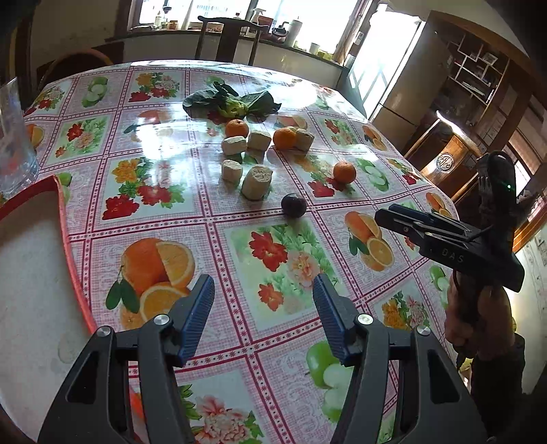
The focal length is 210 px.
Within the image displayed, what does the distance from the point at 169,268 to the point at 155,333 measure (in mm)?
101

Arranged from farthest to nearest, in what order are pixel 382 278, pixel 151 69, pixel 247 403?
pixel 151 69
pixel 382 278
pixel 247 403

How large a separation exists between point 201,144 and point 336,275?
0.235m

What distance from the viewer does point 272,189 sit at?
249 millimetres

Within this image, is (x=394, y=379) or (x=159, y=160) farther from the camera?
(x=159, y=160)

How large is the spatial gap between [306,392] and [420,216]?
21.8 centimetres

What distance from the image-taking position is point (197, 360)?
0.403ft

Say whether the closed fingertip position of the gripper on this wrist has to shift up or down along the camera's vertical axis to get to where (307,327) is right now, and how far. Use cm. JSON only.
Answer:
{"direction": "down", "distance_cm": 5.4}

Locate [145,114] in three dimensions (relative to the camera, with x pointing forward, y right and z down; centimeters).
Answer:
(26.8, -18.9, -17.6)

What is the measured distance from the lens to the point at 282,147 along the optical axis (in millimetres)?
301

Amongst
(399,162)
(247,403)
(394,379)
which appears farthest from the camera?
(399,162)

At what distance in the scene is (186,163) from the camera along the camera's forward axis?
0.235 metres

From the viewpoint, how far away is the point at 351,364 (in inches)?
2.39

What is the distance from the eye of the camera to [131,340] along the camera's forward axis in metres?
0.063

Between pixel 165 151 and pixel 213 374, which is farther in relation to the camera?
pixel 165 151

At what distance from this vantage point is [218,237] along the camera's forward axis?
191 mm

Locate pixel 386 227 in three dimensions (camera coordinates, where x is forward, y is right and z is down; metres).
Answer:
(0.187, 0.125, 0.004)

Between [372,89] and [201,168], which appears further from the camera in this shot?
[372,89]

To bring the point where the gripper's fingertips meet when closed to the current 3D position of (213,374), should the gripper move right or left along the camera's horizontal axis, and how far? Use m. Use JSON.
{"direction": "left", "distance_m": 0.035}

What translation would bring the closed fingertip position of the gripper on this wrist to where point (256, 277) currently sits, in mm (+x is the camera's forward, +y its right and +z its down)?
(48, -5, 11)

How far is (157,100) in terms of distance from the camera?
0.947ft

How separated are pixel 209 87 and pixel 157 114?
132 mm

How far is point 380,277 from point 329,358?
119 mm

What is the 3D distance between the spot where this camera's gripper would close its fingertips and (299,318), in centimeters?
6.5

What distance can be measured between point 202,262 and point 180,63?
441 mm

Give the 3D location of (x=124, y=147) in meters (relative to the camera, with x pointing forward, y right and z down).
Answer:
(0.224, -0.184, -0.102)

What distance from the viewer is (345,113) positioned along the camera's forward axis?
1.504 feet
